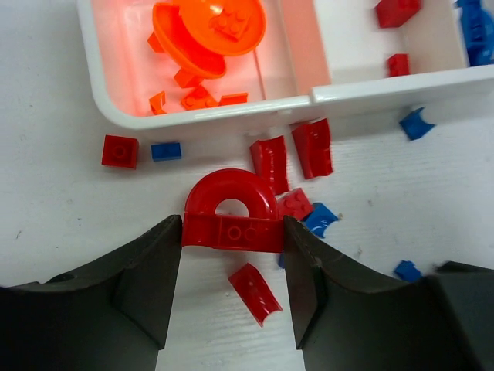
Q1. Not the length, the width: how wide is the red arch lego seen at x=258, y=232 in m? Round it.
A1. approx. 0.05 m

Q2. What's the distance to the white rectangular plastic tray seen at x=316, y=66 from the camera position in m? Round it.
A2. approx. 0.16 m

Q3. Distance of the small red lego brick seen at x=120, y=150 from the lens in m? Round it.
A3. approx. 0.16 m

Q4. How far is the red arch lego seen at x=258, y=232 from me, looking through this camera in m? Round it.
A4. approx. 0.14 m

